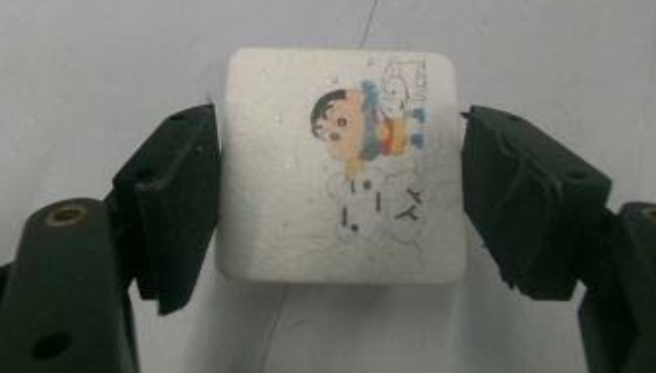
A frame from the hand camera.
[request] Work out whether the spot at (x=352, y=362) or the small white square tile at (x=290, y=206) is the more distant one.
[reply] the spot at (x=352, y=362)
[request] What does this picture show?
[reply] A dark gripper is holding a white, rounded-square object decorated with colourful cartoon characters above a pale surface.
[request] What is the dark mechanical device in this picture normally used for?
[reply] It is used for grasping and holding objects.
[request] Camera distance of the spot at (x=418, y=94)?
[reply] It's about 9.4cm away.
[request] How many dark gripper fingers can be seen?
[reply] Two fingers
[request] Could you estimate how far the spot at (x=16, y=370) is from the camera?
[reply] The depth is 4.4cm.
[request] Work out how far the spot at (x=150, y=325) is from the camera's viewpoint.
[reply] Around 11.4cm.
